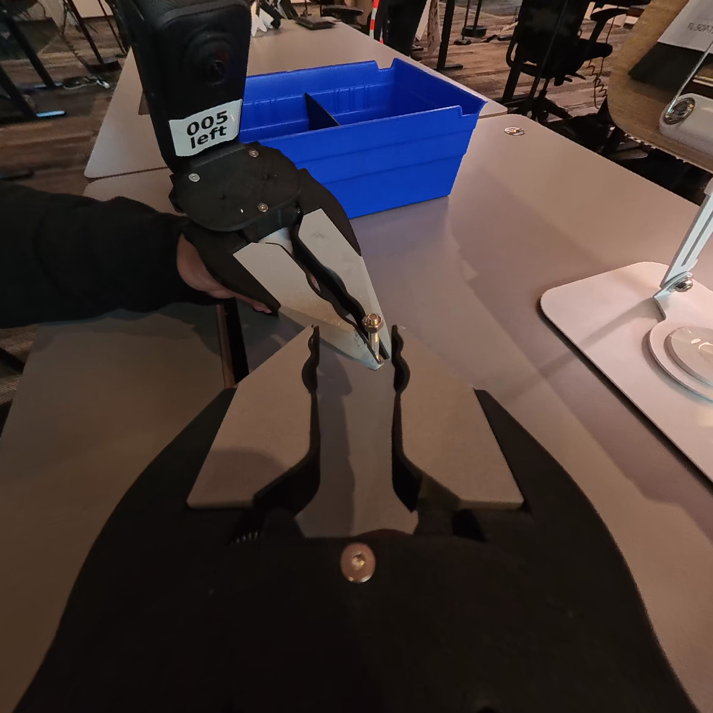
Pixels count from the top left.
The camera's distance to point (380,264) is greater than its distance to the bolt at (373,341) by 162 millimeters.
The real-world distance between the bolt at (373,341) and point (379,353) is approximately 15 millimeters.
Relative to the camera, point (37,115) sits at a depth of 2767 millimeters.
